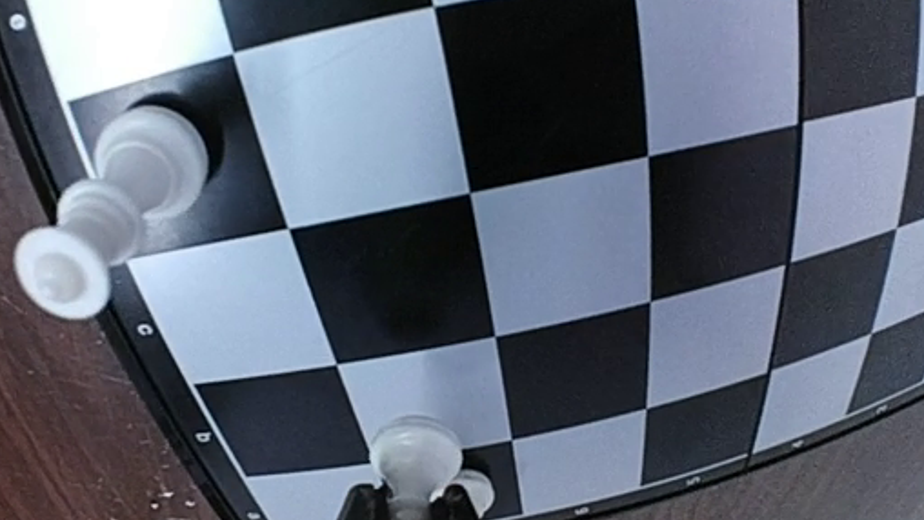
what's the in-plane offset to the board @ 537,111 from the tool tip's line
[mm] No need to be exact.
20 millimeters to the right and 58 millimeters up.
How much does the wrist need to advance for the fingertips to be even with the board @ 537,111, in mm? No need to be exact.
30 millimeters.
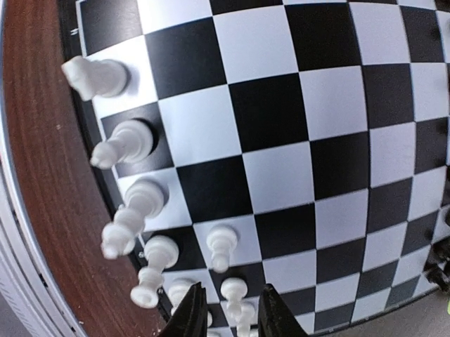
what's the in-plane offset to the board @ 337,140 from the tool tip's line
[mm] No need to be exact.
50 millimeters to the right and 56 millimeters up.
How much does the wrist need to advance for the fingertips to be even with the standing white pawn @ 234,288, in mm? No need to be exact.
26 millimeters.
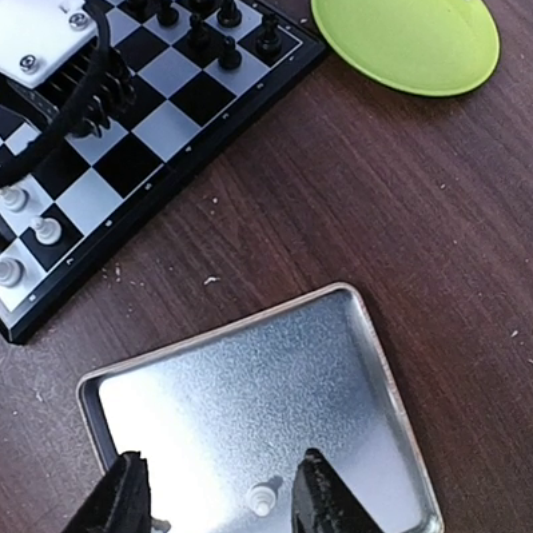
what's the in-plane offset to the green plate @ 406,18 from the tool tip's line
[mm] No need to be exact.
148 millimeters to the right and 114 millimeters up.
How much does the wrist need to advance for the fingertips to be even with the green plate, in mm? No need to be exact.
282 millimeters.
